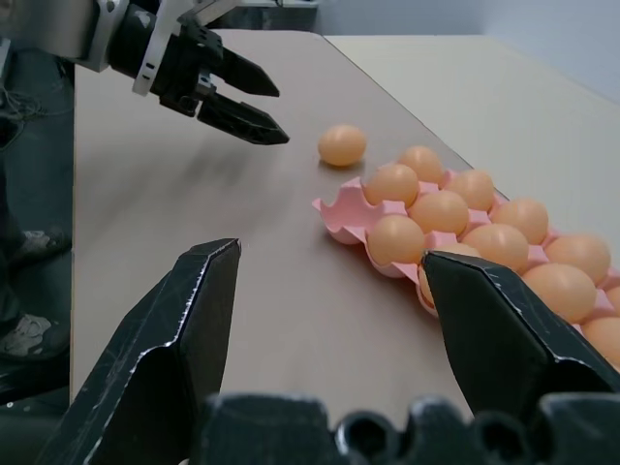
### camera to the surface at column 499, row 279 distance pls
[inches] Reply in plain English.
The depth is 2.9 inches.

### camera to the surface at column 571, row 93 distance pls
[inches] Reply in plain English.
The depth is 23.9 inches.

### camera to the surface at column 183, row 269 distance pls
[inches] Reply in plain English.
The depth is 2.9 inches.

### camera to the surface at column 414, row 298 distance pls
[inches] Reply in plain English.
The depth is 10.8 inches.

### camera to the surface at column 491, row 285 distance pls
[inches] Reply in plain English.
The depth is 2.8 inches.

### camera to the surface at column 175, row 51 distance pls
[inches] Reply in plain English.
The depth is 10.6 inches.

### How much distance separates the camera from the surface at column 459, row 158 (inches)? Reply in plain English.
Looks like 16.5 inches.

